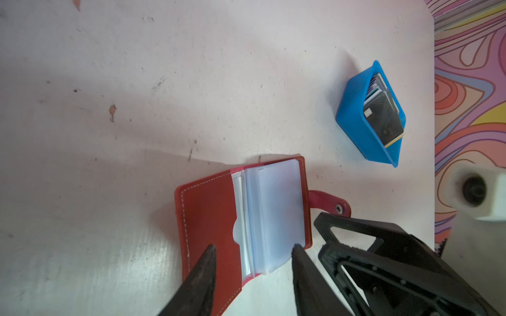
Question: From the camera's view, which way would the credit cards at (383, 117) have to be slid to move it away from the gripper, right or left?
Answer: right

Question: Is the credit cards at (383, 117) less or more of a hazard to an arm working on the right side of the view than to one on the left?
Answer: more

